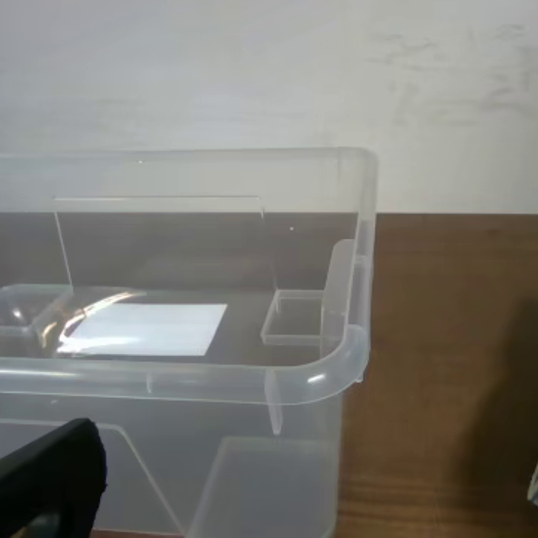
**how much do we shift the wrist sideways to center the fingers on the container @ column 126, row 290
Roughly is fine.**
left by 202 mm

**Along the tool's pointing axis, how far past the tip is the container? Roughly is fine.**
341 mm

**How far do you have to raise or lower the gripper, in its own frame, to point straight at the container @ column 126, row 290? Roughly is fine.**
down by 143 mm

